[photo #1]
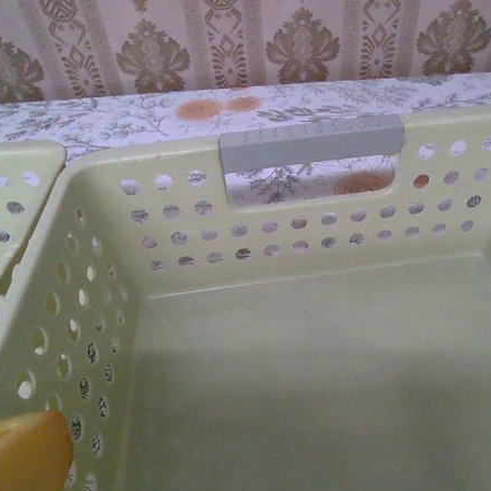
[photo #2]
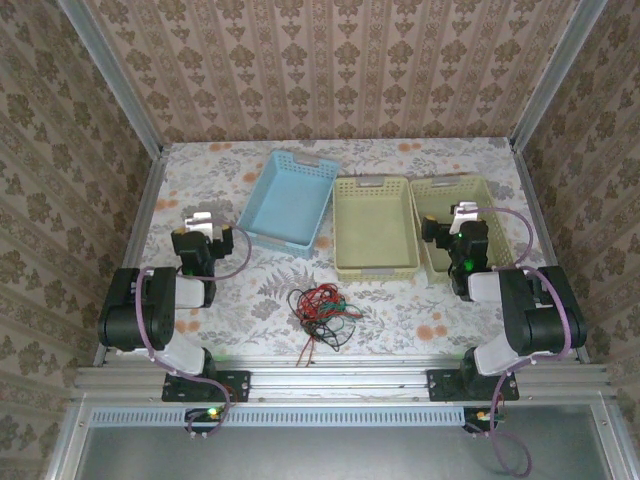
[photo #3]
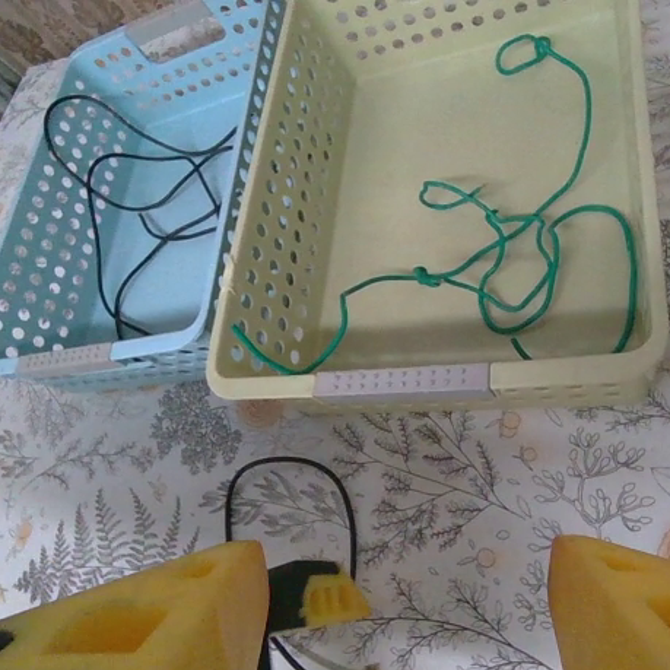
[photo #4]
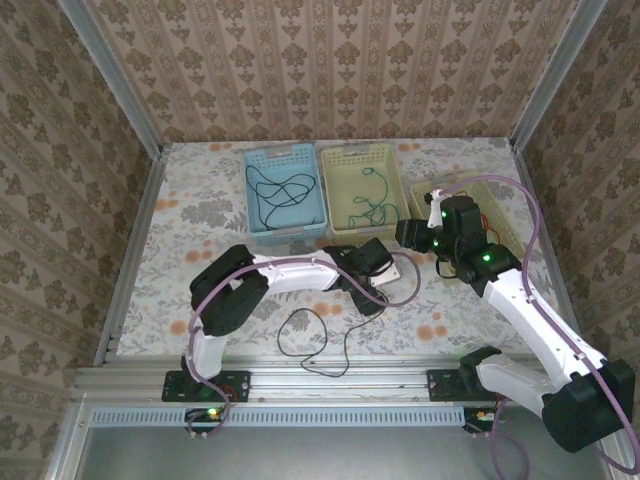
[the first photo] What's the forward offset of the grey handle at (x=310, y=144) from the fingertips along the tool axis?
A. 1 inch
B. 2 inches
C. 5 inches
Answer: C.
